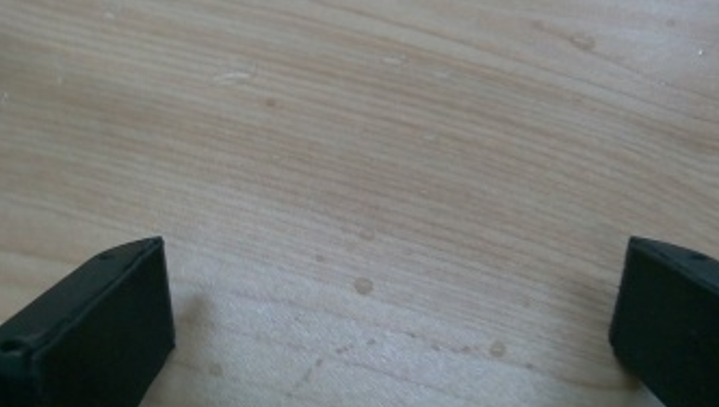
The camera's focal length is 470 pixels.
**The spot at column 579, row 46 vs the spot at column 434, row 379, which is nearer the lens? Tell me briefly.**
The spot at column 434, row 379, I think.

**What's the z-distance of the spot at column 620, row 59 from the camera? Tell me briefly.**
It's roughly 5.3 inches from the lens.

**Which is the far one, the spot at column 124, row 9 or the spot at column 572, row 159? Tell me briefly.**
Farther: the spot at column 124, row 9

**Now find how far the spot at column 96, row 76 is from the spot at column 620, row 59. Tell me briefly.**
I'd say 5.7 inches.

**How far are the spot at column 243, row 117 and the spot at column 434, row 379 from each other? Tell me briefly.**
The distance is about 3.1 inches.

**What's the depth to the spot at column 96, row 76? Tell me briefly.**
Looks like 5.1 inches.

